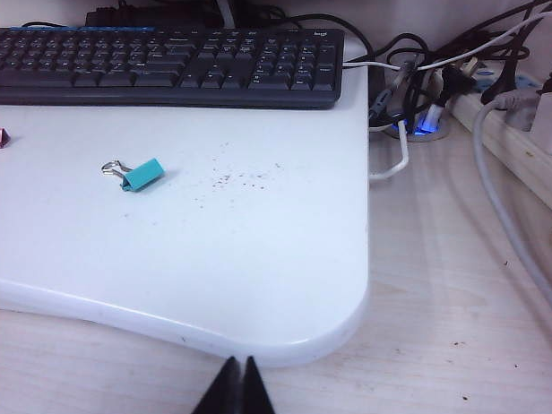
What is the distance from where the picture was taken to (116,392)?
0.228 meters

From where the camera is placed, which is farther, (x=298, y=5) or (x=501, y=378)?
(x=298, y=5)

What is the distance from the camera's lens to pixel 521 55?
1.536 ft

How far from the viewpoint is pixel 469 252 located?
30.3 cm

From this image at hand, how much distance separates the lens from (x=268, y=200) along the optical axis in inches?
10.43

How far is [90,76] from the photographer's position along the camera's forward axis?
38.1 cm

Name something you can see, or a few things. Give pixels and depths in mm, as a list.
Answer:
- power strip (547, 173): 332 mm
- teal clip (144, 174): 275 mm

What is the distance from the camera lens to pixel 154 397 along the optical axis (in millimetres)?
225

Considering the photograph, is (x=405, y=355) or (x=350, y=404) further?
(x=405, y=355)

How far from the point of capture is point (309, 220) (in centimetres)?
24.7

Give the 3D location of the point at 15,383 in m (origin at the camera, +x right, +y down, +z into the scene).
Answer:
(-0.148, 0.100, 0.234)

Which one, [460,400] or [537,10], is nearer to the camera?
[460,400]

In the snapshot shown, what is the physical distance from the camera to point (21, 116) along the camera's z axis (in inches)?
14.68

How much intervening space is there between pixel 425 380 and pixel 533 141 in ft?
0.805

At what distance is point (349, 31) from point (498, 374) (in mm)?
440

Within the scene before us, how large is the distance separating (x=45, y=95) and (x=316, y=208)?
28.5cm

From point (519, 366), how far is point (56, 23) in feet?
2.151

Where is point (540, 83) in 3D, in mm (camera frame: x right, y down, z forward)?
(293, -137, 447)
